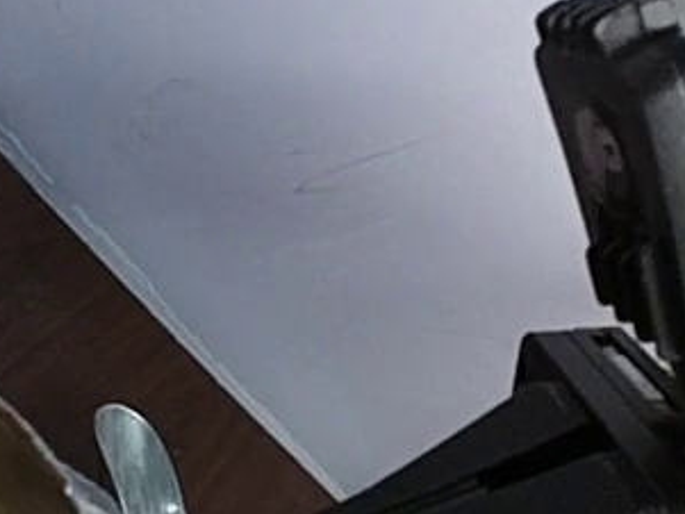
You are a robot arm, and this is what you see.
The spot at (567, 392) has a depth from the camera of 15 cm.
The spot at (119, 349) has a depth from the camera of 58 cm.
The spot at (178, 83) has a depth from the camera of 64 cm.
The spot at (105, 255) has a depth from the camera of 68 cm.
